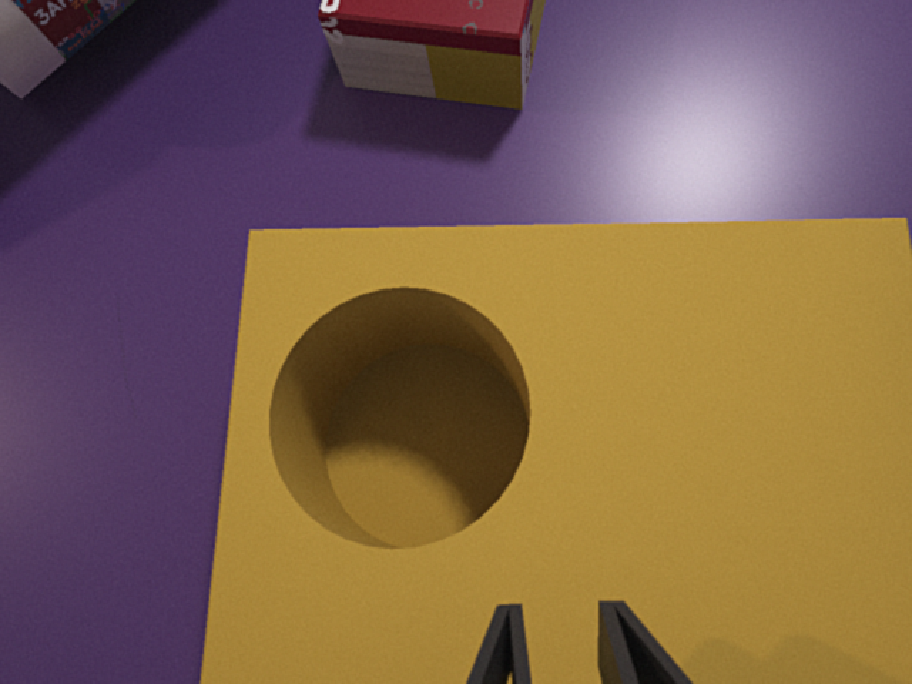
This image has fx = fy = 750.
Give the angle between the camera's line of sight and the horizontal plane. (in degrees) 73°
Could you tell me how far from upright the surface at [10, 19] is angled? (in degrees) 5°
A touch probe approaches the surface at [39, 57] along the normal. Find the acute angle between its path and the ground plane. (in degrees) 21°
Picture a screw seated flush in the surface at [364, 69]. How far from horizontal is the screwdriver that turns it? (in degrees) 0°
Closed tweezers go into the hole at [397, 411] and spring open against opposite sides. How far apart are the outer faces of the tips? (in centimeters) 5 cm
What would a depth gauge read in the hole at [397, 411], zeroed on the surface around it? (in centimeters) 4 cm
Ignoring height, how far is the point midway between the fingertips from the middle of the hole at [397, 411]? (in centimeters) 4 cm
